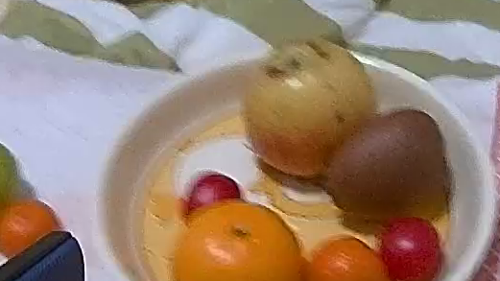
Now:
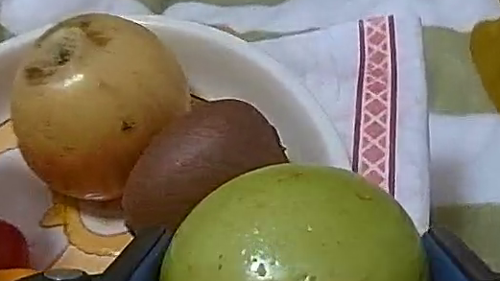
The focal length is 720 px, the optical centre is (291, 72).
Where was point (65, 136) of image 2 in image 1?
[294, 118]
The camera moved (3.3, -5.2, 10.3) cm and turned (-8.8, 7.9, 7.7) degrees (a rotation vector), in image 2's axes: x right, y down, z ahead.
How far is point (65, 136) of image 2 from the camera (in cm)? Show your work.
In image 1: (294, 118)
Lens distortion: too large to triangulate
Estimated depth: about 25.1 cm
